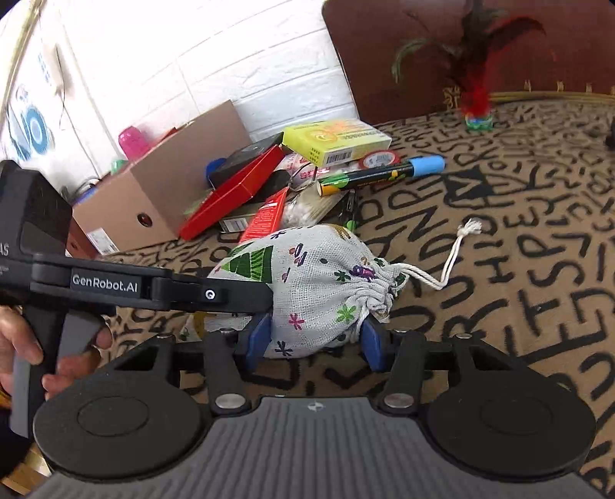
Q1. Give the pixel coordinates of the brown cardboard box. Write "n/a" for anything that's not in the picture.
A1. x=162, y=191

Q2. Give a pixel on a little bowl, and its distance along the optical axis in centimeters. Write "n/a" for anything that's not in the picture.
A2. n/a

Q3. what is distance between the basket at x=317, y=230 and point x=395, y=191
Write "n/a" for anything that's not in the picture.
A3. n/a

